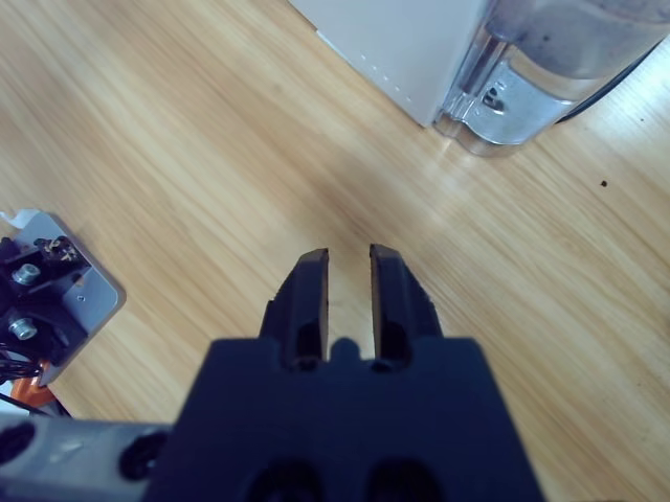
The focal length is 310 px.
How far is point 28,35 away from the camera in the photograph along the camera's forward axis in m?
0.276

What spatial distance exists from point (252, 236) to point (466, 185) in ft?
0.583

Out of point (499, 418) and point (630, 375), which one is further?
point (630, 375)

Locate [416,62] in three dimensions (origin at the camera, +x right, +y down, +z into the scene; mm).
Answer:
(45, -128, 194)

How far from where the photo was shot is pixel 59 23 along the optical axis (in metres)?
0.275

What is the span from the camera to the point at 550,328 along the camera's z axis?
24.1 centimetres

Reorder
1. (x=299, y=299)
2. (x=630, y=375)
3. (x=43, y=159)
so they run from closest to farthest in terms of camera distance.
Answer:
(x=299, y=299)
(x=630, y=375)
(x=43, y=159)

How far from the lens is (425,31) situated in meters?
0.169

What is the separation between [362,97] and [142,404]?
31.1cm

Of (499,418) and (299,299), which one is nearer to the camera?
(499,418)

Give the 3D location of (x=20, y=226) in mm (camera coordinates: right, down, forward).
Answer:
(-283, -35, 264)

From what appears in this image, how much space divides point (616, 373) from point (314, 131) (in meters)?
0.307

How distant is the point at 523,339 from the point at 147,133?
1.159 ft

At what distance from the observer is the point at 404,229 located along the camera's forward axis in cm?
25.0

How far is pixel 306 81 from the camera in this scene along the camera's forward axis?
0.849 ft

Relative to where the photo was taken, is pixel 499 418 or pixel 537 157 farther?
pixel 537 157

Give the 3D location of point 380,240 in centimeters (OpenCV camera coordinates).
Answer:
(3.0, -2.1, 25.1)

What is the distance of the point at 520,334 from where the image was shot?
9.54 inches

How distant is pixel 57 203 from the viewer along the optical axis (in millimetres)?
266

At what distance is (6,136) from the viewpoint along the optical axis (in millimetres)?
272

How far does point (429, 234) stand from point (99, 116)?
0.302 metres

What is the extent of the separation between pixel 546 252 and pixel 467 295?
0.070m

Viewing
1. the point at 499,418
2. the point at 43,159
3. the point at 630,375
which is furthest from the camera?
the point at 43,159
